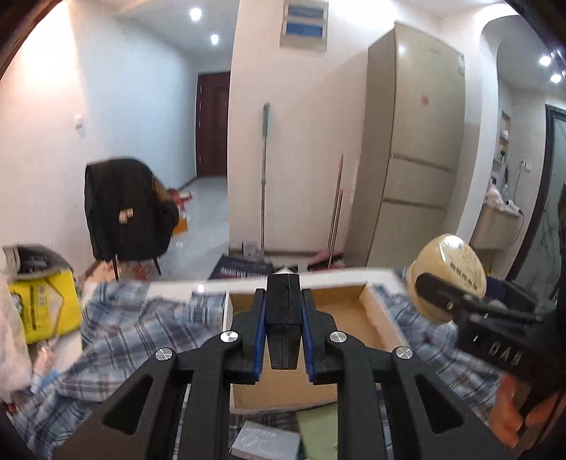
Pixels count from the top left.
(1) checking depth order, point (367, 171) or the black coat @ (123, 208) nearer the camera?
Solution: black coat @ (123, 208)
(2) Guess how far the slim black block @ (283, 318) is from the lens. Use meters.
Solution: 0.092
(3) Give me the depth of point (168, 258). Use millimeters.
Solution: 1693
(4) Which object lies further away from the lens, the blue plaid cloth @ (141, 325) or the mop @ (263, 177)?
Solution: mop
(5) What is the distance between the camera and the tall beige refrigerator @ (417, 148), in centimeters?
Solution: 92.9
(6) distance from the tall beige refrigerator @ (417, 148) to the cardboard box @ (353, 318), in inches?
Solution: 41.2
